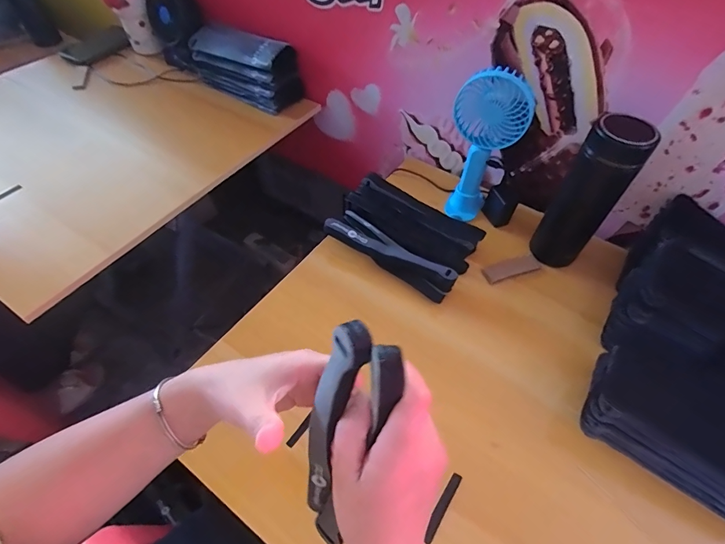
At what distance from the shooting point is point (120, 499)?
308 millimetres

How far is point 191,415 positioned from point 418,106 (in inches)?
24.10

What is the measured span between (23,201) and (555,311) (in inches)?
34.56

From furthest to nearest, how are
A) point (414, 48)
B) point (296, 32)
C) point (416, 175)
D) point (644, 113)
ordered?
point (296, 32) > point (416, 175) > point (414, 48) > point (644, 113)

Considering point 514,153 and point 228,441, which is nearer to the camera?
point 228,441

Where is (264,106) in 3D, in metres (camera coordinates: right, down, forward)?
(-0.196, -0.332, 0.768)

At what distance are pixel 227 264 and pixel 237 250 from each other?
54 millimetres

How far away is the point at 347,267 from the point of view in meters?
0.577

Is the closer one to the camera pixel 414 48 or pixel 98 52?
pixel 414 48

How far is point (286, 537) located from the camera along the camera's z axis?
16.49 inches

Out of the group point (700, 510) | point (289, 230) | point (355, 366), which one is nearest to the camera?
point (355, 366)

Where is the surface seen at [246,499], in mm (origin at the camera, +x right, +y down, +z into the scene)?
(-129, 253, 426)

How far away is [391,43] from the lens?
64.5 centimetres

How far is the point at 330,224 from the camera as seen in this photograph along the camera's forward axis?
56.0cm

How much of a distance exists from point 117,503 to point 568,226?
1.931ft

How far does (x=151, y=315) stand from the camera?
3.692 feet

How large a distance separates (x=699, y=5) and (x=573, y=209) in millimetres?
251

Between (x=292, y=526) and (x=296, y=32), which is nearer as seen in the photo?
(x=292, y=526)

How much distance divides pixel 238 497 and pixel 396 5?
72.4cm

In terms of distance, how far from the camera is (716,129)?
1.573ft

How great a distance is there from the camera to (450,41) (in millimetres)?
593

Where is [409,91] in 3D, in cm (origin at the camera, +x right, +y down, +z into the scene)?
(8.3, -32.3, 68.2)

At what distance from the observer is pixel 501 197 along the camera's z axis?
60.3cm
